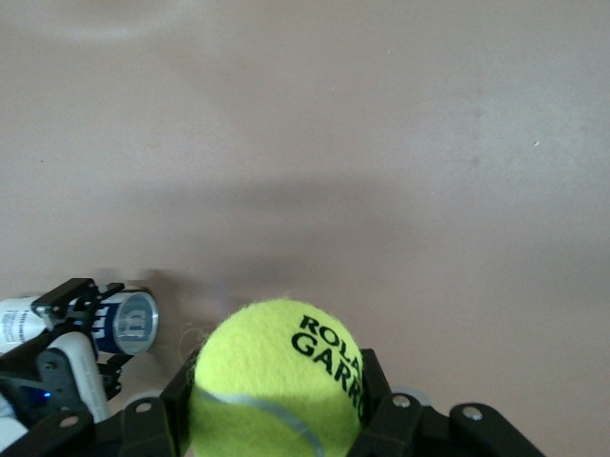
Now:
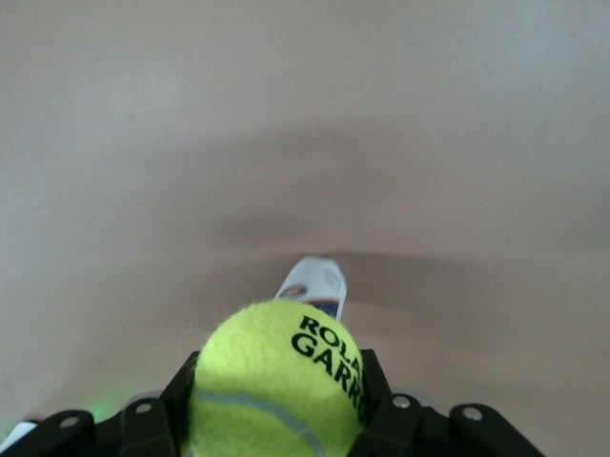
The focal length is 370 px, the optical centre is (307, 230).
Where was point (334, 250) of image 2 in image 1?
hidden
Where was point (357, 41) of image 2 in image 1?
[287, 180]
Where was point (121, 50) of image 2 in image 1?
[67, 157]
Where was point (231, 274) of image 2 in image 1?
[150, 385]
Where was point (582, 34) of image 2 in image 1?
[481, 202]
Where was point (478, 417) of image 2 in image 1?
on the gripper
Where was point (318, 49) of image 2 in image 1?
[251, 182]
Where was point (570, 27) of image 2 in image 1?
[470, 194]
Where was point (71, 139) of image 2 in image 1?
[2, 231]
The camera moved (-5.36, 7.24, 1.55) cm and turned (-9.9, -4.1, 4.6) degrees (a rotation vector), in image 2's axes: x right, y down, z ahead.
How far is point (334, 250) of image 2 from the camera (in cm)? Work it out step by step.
Match in image 1: hidden, so can't triangulate
Depth ≈ 47.2 cm
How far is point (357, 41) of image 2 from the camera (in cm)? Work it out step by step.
Match in image 1: (287, 180)
Lens distortion: small
Without the rotation = (287, 180) rotated by (9.9, 4.1, -4.6) degrees = (307, 114)
Disparity in y = 114 − 41 = 73 px
Pixels from centre = 114 − 230 = -116 px
Depth = (focal length × move down − pixels from centre × move ahead) / disparity = (370 × 7.24 − (-116) × 1.55) / 73 = (2678.8 − (-179.8)) / 73 = 2858.6 / 73 = 39.2 cm
